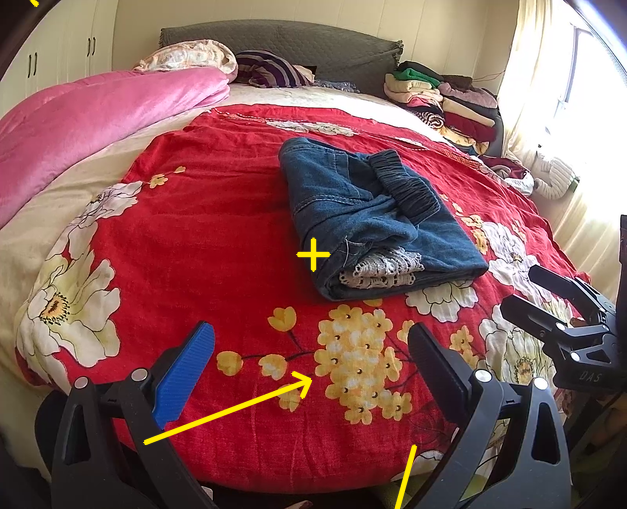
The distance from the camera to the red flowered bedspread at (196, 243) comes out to 7 in.
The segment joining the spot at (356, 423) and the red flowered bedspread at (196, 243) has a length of 7 in.
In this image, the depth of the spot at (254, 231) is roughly 8 in.
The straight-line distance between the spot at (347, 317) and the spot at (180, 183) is 9 in.
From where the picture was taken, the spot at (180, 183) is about 10 in away.
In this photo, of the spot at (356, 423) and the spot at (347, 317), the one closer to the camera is the spot at (356, 423).
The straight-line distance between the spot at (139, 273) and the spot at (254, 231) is 4 in.
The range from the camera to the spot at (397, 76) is 57 in.
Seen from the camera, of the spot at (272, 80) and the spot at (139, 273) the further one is the spot at (272, 80).
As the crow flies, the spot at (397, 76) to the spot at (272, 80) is 42 in.
